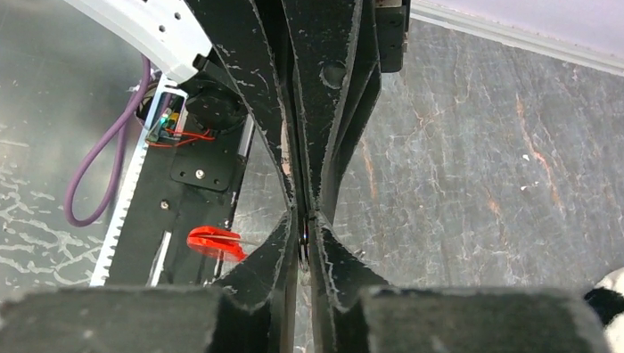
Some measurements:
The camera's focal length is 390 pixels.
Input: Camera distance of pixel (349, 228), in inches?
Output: Estimated at 18.7 in.
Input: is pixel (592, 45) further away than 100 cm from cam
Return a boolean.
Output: false
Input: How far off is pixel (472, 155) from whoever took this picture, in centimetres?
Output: Roughly 53.4 cm from the viewpoint.
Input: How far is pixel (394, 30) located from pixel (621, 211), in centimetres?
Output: Roughly 59.2 cm.
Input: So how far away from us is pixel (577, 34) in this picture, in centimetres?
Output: Around 65.3 cm.
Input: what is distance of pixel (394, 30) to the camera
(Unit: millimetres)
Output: Roughly 141 mm from the viewpoint.
